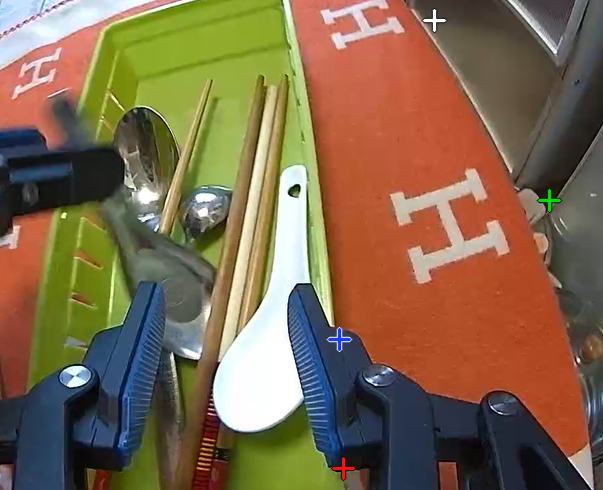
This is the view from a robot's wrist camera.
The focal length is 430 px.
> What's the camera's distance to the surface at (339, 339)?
10.0 centimeters
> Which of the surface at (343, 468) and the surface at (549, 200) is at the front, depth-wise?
the surface at (343, 468)
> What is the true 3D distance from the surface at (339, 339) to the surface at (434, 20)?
97.8 centimeters
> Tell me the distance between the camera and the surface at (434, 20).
85.7 centimeters
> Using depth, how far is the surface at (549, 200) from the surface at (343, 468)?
80.1 centimeters
